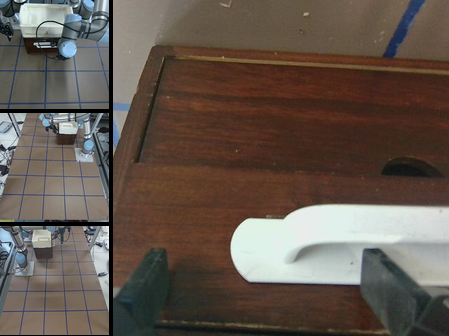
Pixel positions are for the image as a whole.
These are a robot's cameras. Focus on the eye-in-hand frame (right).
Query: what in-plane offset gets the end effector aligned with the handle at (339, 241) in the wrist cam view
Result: right 3.0 cm, up 1.3 cm
